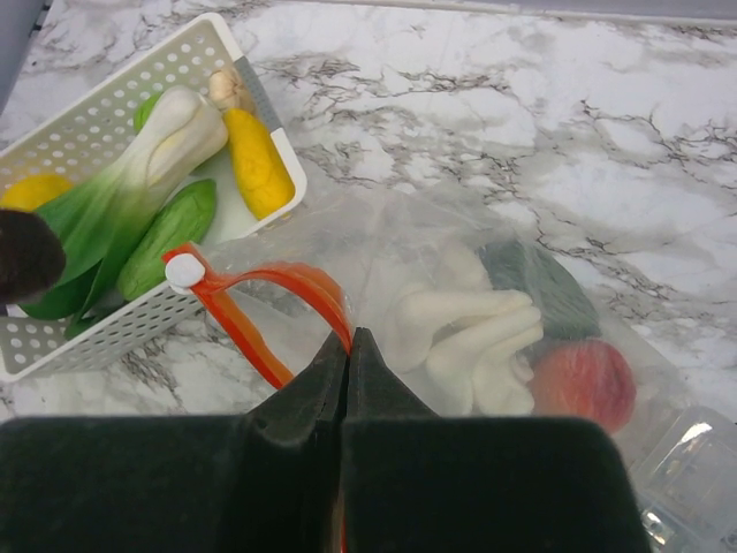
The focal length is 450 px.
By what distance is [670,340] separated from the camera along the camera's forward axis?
323mm

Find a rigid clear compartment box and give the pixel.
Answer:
(691, 472)

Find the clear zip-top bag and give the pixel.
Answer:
(484, 248)

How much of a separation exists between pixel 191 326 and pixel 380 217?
20.2 cm

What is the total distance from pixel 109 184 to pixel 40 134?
0.122m

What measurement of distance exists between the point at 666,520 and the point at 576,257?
7.19 inches

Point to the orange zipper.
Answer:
(276, 277)

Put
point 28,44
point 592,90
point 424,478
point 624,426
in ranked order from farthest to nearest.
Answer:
point 28,44
point 592,90
point 624,426
point 424,478

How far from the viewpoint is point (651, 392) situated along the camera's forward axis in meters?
0.319

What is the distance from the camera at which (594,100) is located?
0.374 m

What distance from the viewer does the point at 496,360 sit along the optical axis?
270mm

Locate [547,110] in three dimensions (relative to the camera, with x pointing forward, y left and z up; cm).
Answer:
(38.2, -15.0, 14.4)

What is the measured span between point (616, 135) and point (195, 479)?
41.5cm

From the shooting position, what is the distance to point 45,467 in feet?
0.104

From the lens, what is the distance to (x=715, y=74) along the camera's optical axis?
0.356 meters

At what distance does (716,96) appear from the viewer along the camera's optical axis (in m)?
0.352

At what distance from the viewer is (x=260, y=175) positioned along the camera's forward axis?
1.234 feet

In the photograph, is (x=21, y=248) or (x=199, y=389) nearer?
(x=21, y=248)

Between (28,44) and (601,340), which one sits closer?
(601,340)

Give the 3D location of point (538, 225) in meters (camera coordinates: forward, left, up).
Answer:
(0.364, -0.134, 0.043)
